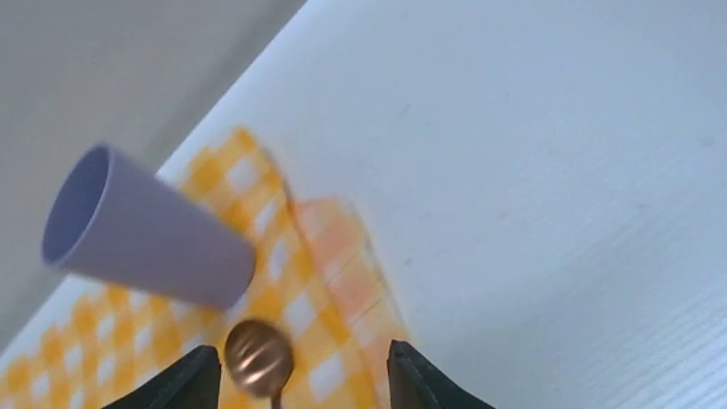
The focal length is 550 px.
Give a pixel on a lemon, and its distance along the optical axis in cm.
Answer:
Lemon not visible.
At which pixel can you see the spoon, and how far away, in cm?
Answer:
column 257, row 354, 34.7 cm
